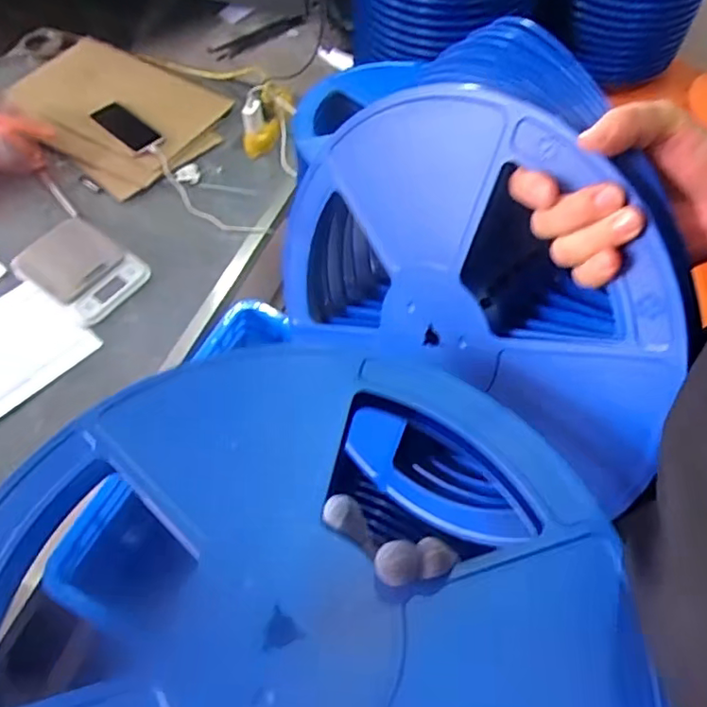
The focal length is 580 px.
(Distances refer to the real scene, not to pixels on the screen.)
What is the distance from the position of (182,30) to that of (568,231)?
2.503 m

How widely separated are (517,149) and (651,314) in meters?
0.118

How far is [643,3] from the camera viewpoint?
1034 millimetres

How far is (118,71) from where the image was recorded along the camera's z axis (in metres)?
1.295

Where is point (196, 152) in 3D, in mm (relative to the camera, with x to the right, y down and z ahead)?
(-316, -403, 1171)

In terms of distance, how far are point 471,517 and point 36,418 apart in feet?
2.296

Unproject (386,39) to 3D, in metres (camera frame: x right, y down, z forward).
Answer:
(0.059, -0.571, 1.061)

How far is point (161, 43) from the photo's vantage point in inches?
92.63

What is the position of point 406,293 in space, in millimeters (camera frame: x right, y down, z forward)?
(39, -44, 424)

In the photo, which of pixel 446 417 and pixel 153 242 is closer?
pixel 446 417

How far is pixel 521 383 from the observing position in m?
0.375

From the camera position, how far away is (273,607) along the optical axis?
26.3 centimetres

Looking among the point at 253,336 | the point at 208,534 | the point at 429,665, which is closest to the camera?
the point at 429,665

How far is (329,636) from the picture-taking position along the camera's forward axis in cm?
25.7

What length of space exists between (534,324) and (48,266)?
3.033 feet

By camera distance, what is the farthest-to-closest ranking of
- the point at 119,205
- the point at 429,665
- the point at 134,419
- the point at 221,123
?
the point at 221,123, the point at 119,205, the point at 134,419, the point at 429,665

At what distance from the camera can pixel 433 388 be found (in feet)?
1.113

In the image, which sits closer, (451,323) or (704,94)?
(451,323)

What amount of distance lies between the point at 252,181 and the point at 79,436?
93.2cm

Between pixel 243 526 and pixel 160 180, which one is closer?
pixel 243 526

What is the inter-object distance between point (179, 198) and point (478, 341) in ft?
2.888

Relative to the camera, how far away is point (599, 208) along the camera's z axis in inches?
11.95

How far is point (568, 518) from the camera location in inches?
11.26
